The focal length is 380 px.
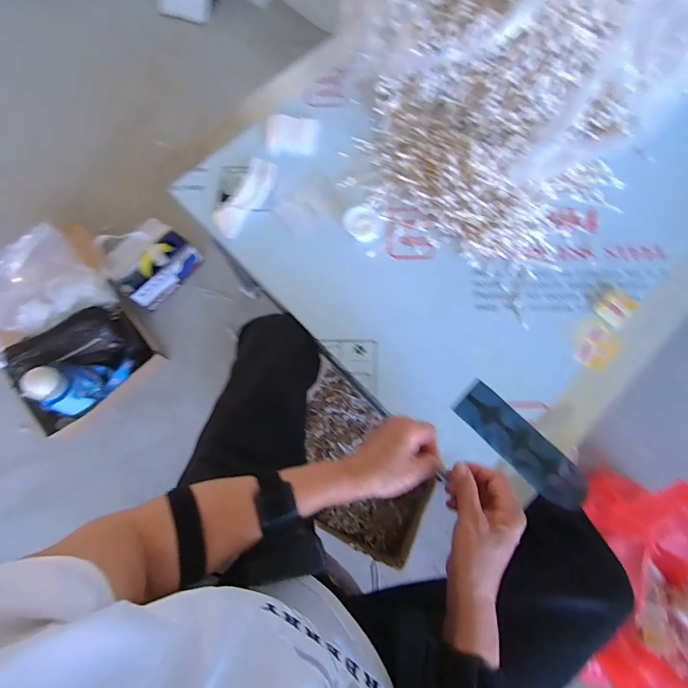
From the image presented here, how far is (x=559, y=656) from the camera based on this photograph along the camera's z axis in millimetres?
452

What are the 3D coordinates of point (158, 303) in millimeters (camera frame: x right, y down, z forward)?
(-515, -112, 1070)

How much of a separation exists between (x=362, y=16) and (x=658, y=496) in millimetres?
979

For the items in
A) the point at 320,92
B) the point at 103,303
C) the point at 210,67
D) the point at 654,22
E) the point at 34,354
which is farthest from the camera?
the point at 210,67

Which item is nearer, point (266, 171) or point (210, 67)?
point (266, 171)

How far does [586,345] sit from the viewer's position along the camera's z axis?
53.8 cm

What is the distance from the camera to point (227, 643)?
0.204m

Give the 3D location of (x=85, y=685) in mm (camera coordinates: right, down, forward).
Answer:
(-100, 132, 148)

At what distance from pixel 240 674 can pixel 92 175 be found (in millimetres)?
1644

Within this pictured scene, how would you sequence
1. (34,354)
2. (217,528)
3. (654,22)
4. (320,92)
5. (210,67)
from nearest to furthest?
(217,528) → (654,22) → (320,92) → (34,354) → (210,67)

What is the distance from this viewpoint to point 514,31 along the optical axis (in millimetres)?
521

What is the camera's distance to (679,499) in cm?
67.9

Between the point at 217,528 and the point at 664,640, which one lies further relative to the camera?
the point at 664,640

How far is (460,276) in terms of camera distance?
22.83 inches

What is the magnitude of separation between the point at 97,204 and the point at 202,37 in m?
0.713

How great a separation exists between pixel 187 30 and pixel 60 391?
134.0cm

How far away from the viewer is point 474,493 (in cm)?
36.8

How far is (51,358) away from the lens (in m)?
0.889

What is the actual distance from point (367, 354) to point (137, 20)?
1597 mm

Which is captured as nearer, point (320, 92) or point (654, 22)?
point (654, 22)

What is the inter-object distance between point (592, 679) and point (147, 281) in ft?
4.334

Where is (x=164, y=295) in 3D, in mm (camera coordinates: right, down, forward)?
(-500, -134, 1072)

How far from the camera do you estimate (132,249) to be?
1046mm
